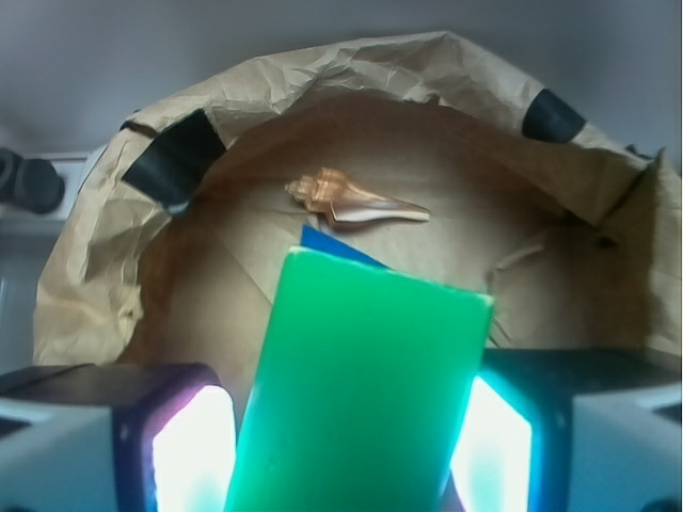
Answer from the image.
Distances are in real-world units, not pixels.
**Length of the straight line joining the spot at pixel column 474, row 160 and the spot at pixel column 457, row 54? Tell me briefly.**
Looks like 7.9 centimetres.

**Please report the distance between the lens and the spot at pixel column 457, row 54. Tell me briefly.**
12.8 centimetres from the camera.

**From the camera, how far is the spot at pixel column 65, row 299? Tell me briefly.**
12.0 centimetres, roughly.

